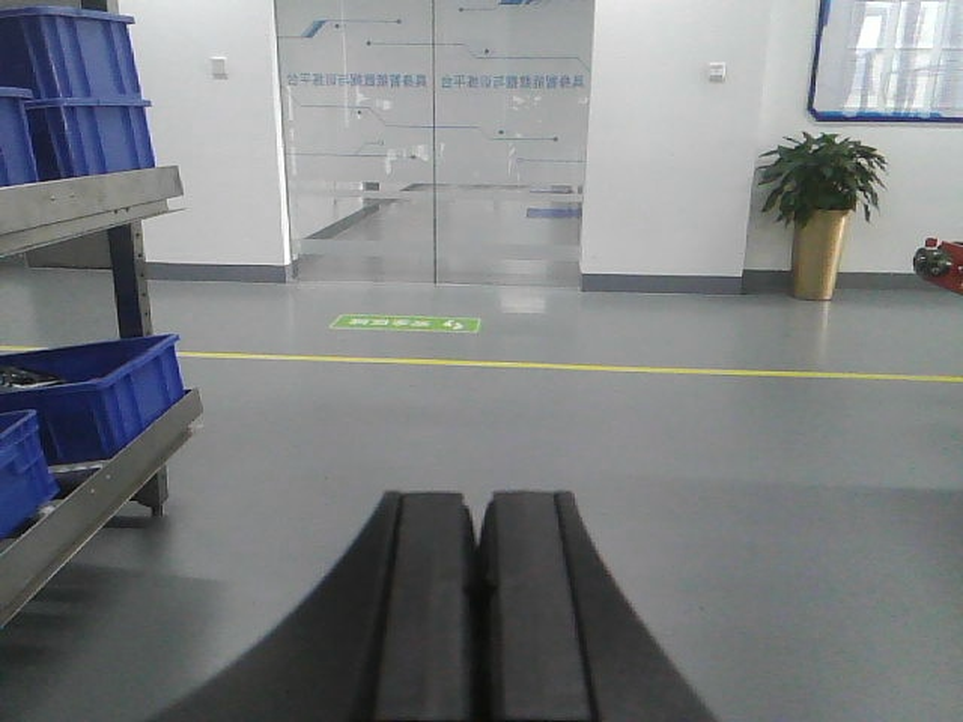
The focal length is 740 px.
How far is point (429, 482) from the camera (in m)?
2.094
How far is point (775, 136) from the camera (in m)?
4.169
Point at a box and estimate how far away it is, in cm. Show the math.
Pixel: (27, 485)
Edge pixels: (29, 411), (29, 518)
Apparent span = 518 − 411 = 107 px
Real span ≈ 17.4 cm
Distance = focal length × real span / apparent span = 740 × 17.4 / 107 = 120.3 cm
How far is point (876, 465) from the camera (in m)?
2.214
